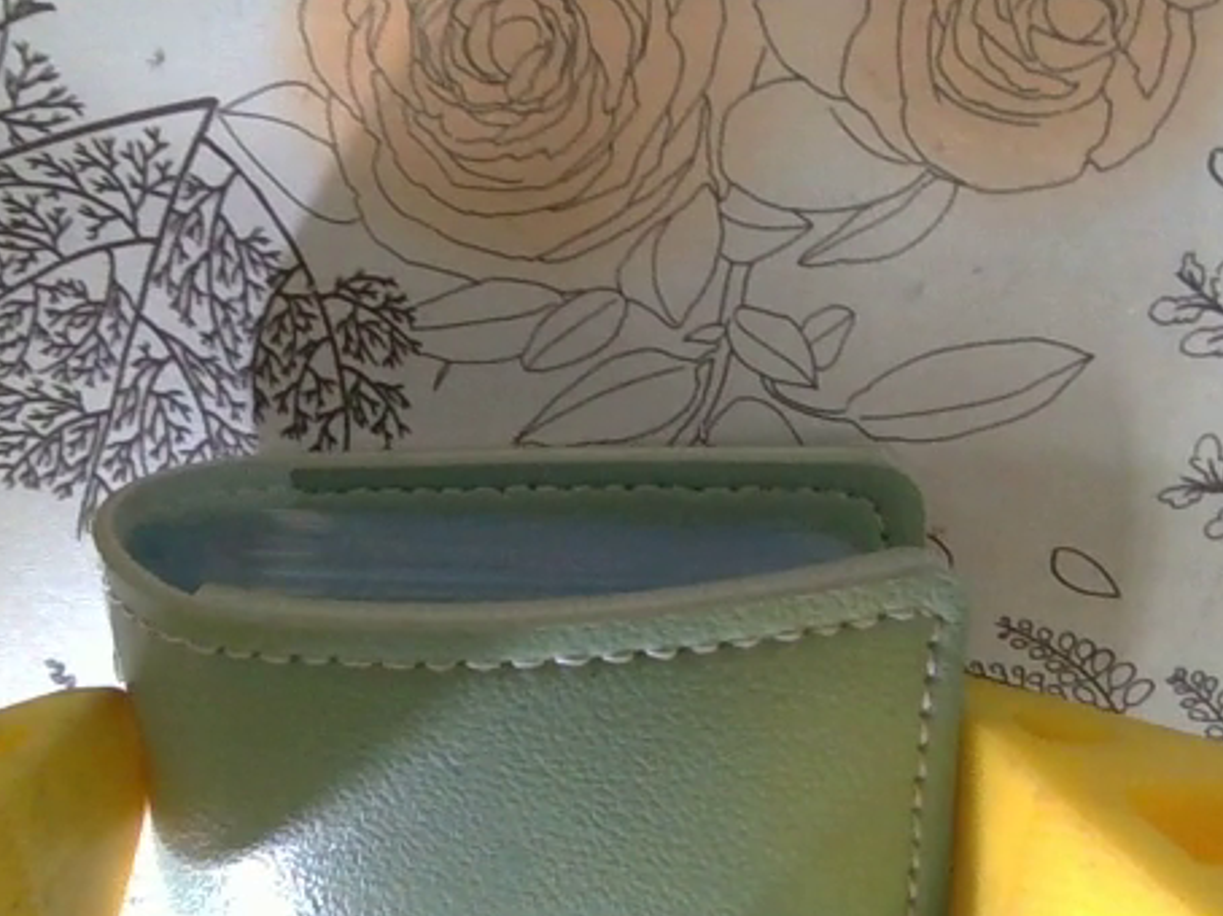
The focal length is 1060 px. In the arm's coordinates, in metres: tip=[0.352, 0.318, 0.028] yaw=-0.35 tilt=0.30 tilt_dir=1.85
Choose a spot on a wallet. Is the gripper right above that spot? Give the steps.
Wallet: pixel (529, 836)
Going straight down, the gripper lands at: (522, 736)
Gap right in the picture ≈ 0.003 m
Gap up in the picture ≈ 0.001 m
Picture right, in the arm's axes = (cos(yaw), sin(yaw)) = (cos(-0.35), sin(-0.35)) = (0.939, -0.343)
Picture up, in the arm's axes = (-sin(yaw), cos(yaw)) = (0.343, 0.939)
Move = gap right * picture right + gap up * picture up = 0.003 * (0.939, -0.343) + 0.001 * (0.343, 0.939) = (0.003, 0.000) m
New position = tip + move = (0.352, 0.318) + (0.003, 0.000) = (0.355, 0.318) m
Distance to move = sqrt(0.003^2 + 0.000^2) = 0.003 m
Lined up (within 0.02 m)? 0.003 < 0.02, so yes
